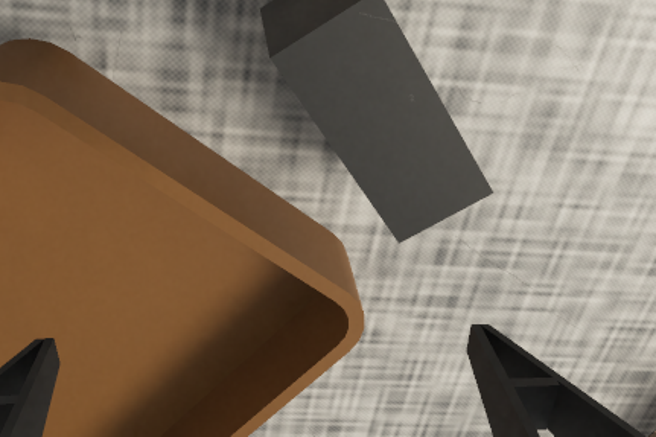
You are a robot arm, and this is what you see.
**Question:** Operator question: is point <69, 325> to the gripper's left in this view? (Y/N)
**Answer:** Y.

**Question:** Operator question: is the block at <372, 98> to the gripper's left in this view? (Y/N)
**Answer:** N.

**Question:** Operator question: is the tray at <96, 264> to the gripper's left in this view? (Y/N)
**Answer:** Y.

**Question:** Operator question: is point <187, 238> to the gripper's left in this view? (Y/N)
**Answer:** Y.

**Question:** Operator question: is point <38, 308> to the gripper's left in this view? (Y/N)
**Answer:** Y.

